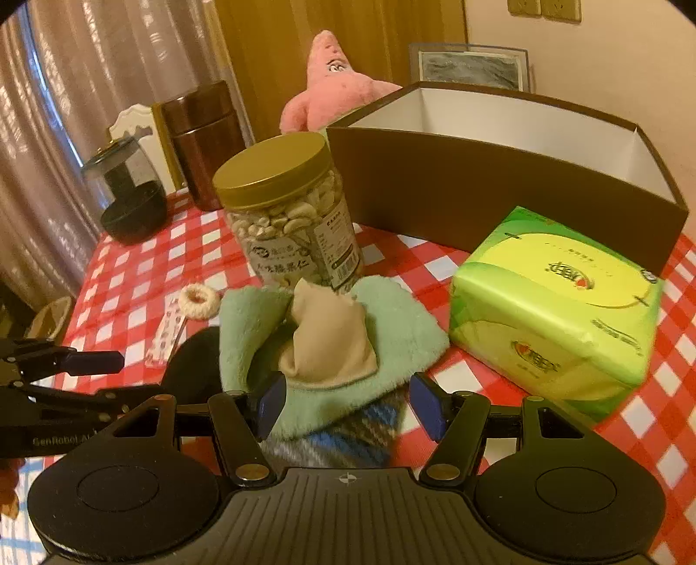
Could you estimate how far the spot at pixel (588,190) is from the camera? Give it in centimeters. 18.3 cm
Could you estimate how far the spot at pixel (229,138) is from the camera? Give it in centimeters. 41.6 cm
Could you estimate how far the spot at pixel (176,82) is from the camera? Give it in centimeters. 98.4 cm
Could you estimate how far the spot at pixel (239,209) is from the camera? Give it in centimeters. 21.5 cm
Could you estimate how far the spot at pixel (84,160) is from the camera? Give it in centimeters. 101.4 cm
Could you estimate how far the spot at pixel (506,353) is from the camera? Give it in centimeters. 19.3 cm
